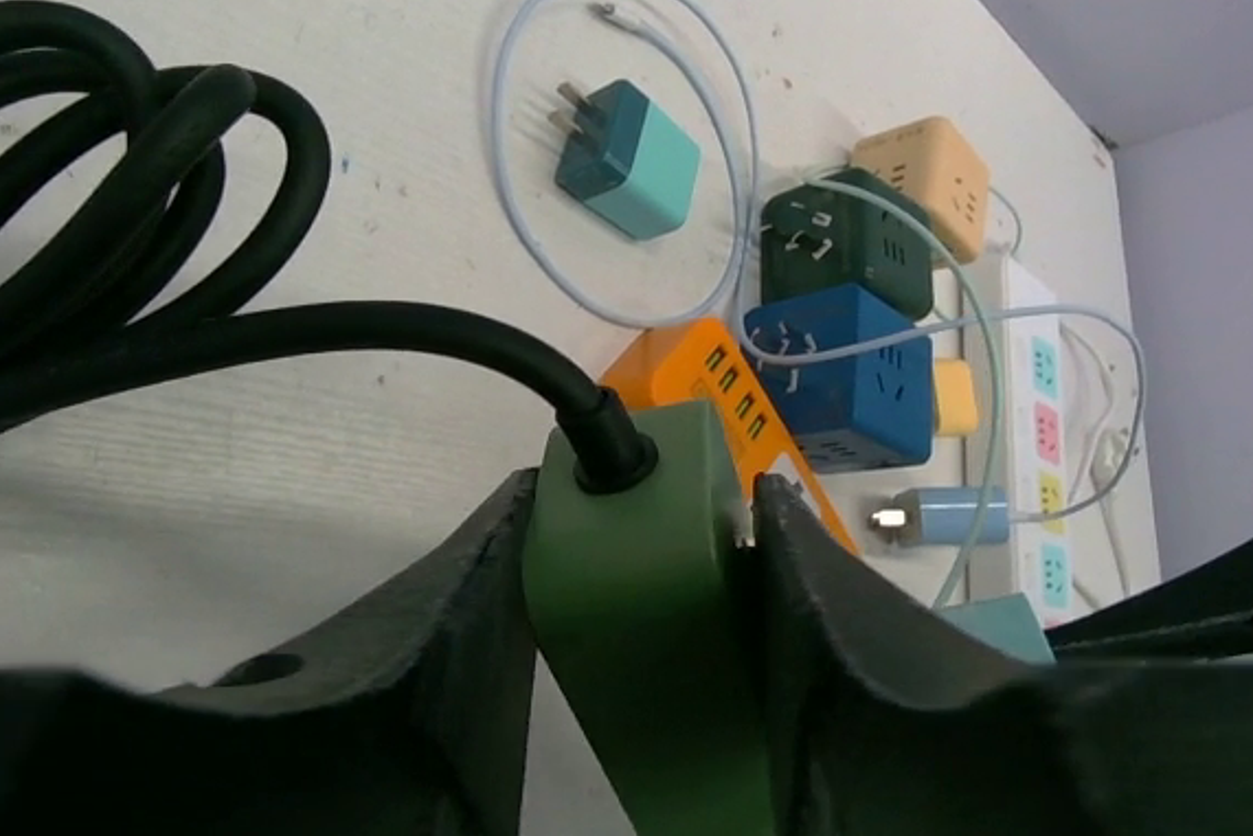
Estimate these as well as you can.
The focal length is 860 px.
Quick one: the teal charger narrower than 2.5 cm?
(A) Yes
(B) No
B
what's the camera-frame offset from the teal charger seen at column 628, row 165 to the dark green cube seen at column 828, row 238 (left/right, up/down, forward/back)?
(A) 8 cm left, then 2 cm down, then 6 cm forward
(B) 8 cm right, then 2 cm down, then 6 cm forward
B
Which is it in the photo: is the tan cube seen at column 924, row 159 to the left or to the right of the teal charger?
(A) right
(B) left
A
